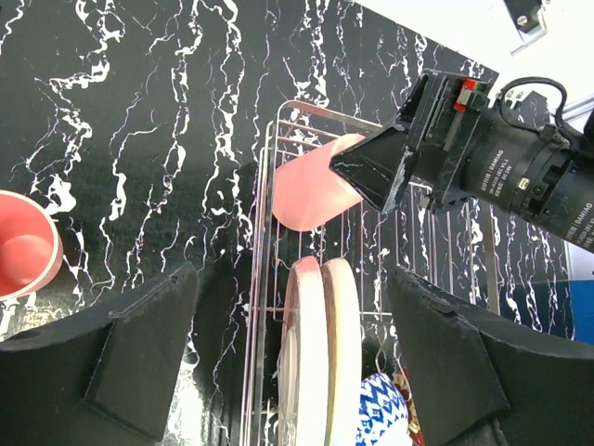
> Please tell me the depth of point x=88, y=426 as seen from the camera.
Approx. 2.9 in
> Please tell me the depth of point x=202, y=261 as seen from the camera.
Approx. 16.2 in
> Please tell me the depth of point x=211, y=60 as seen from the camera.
Approx. 18.2 in
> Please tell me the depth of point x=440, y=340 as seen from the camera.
Approx. 3.8 in
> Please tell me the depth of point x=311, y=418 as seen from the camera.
Approx. 8.6 in
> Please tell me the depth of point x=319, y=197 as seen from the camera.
Approx. 14.1 in
